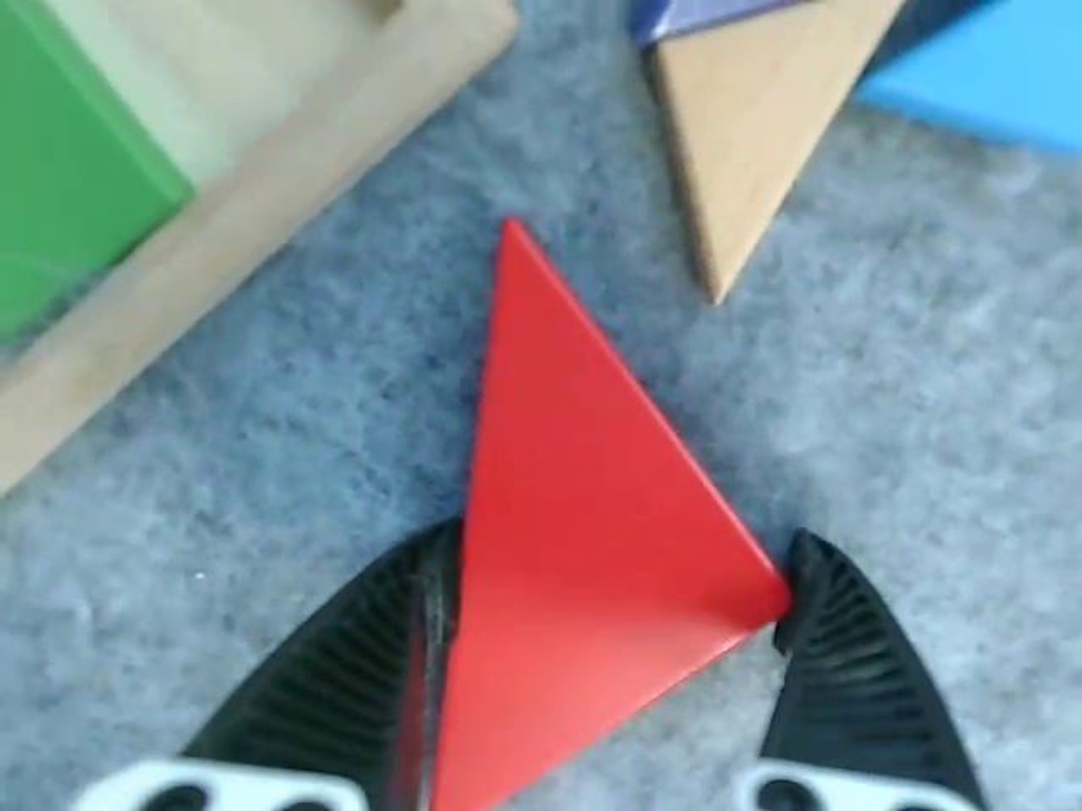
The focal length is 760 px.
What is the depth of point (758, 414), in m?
0.114
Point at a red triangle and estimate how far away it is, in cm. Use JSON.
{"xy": [614, 575], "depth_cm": 10.7}
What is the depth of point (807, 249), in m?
0.109
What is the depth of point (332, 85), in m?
0.093
